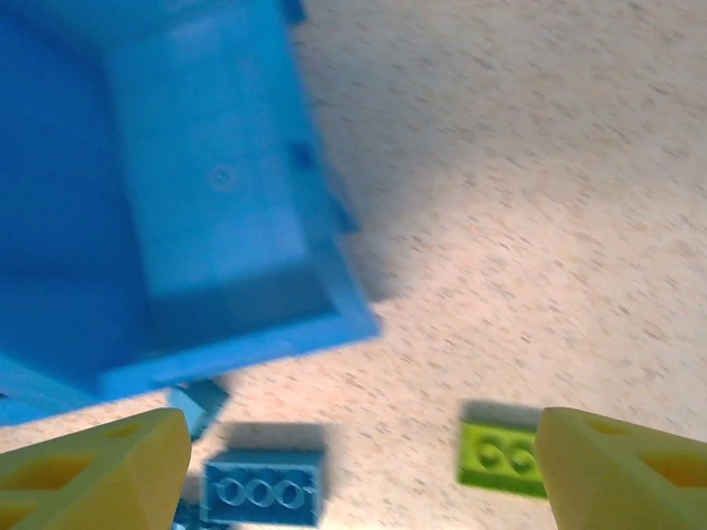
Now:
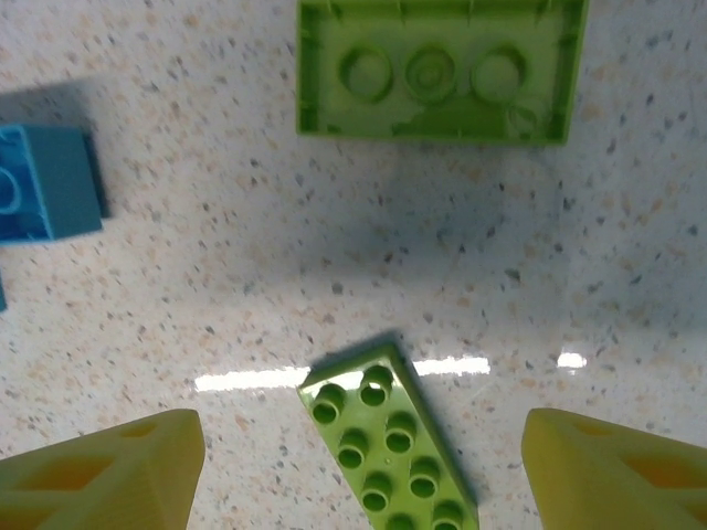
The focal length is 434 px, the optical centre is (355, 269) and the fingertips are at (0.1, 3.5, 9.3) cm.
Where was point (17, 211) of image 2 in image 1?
[300, 507]
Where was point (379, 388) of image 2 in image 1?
out of view
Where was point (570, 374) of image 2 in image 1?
out of view
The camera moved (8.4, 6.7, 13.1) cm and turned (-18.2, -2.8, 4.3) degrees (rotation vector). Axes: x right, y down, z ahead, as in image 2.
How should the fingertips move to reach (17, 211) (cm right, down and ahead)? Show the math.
Same point in image 1: (300, 507)
Lens distortion: small
Corrected for the turn = (300, 507) rotated by (18.2, 2.8, -4.3) degrees = (338, 351)
Shift in x = 338 - 17 = 321 px
Pixels from centre = 338 - 355 = -17 px
Depth = (focal length · move right - pixels from centre · move ahead) / shift = (434 · 8.4 - (-17) · 13.1) / 321 = (3645.6 - (-222.7)) / 321 = 3868.3 / 321 = 12.1 cm
Right of the camera ≈ -9.6 cm
Down from the camera ≈ -1.6 cm
Offset = (right, down, depth) - fingertips = (-9.6, -1.6, 12.1) - (0.1, 3.5, 9.3) = (-9.7, -5.1, 2.8) cm
Between the fingers? no
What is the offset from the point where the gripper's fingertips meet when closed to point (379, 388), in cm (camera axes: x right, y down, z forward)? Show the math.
Same point in image 1: out of view, so can't triangulate
Depth ≈ 12.7 cm
Right of the camera = (x - centre x) · depth / focal length = (379 - 355) · 12.7 / 434 = 0.7 cm
Down from the camera = (y - centre y) · depth / focal length = (388 - 269) · 12.7 / 434 = 3.5 cm
Offset = (right, down, depth) - fingertips = (0.7, 3.5, 12.7) - (0.1, 3.5, 9.3) = (0.6, 0.0, 3.4) cm
Between the fingers? no
